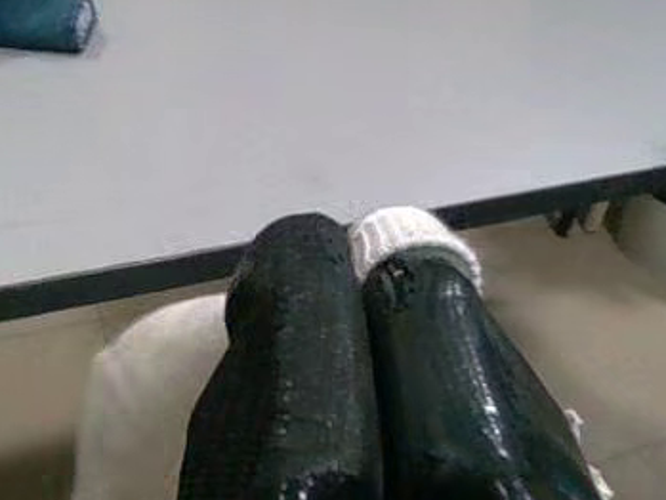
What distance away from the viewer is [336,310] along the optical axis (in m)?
0.073

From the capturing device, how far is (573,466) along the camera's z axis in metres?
0.064

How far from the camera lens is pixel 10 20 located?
40.9 cm

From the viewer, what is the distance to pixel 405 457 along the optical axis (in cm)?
6.4

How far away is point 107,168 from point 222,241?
0.071 metres

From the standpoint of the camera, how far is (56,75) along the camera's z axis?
396 millimetres

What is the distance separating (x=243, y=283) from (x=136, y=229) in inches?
8.63

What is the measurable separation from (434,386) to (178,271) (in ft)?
0.746

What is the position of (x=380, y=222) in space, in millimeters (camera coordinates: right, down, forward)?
(6, -3, 94)

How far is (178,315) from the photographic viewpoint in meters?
0.105

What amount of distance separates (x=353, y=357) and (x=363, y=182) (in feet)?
0.913

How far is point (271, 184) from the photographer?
13.09 inches

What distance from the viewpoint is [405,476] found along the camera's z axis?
0.207 ft

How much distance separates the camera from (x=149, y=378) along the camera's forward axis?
106mm

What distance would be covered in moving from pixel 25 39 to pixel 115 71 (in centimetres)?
5.5

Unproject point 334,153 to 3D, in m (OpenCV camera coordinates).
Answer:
(0.001, -0.045, 0.364)

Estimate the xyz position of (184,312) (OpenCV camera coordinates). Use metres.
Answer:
(-0.020, 0.008, 0.105)

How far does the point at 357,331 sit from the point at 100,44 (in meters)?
0.410
